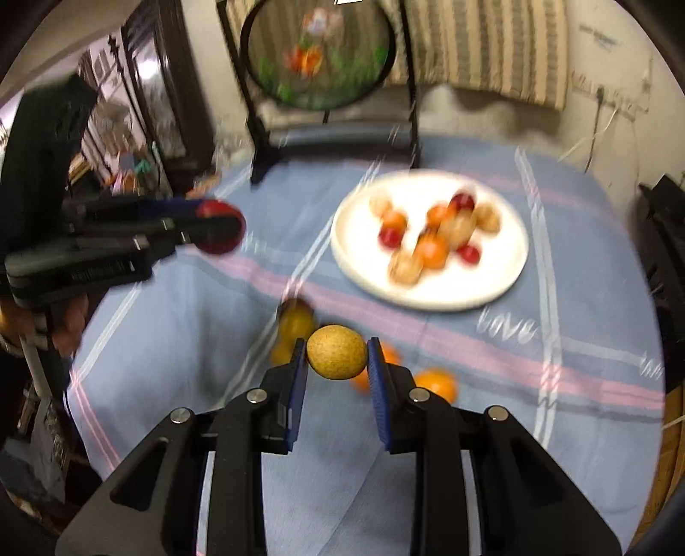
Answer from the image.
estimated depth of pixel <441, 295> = 27.5 centimeters
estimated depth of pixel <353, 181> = 47.0 centimeters
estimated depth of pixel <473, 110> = 79.0 centimeters
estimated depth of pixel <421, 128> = 97.2 centimeters
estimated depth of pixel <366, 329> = 27.3 centimeters
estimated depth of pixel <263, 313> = 31.1 centimeters
